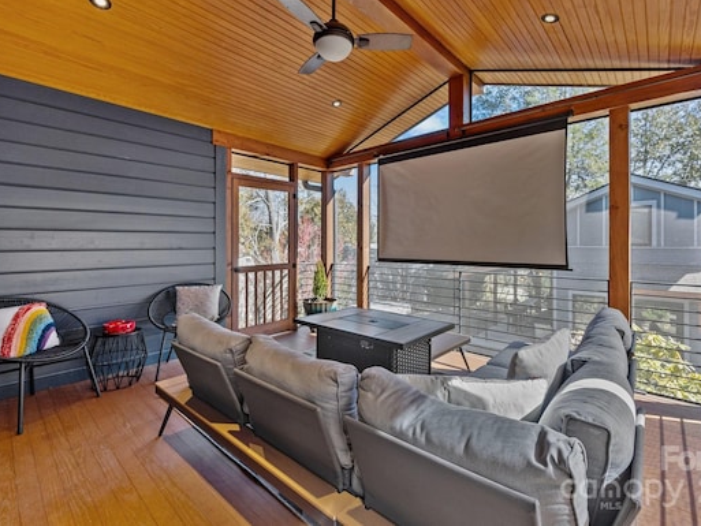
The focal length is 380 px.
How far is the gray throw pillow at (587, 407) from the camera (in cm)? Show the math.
Opposite edges: (557, 390), (632, 460)
True span ~ 31.2 cm
Span in the image = sqrt((632 - 557)**2 + (460 - 390)**2) = 103 px
Depth = focal length * true span / span in the image = 380 * 31.2 / 103 = 115.1 cm
